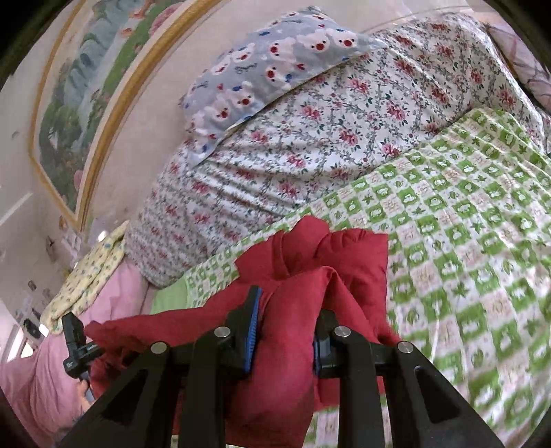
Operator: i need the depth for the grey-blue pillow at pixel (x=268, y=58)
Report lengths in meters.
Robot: 0.366m
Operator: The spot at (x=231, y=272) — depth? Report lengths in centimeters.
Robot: 63.8cm
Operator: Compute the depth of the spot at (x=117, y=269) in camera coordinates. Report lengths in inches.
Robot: 28.8in
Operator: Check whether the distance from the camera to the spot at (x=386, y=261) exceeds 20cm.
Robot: yes
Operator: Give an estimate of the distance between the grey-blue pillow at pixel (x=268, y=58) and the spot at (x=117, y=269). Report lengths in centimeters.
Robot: 96.3cm
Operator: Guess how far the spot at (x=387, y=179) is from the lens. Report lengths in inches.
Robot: 16.4in
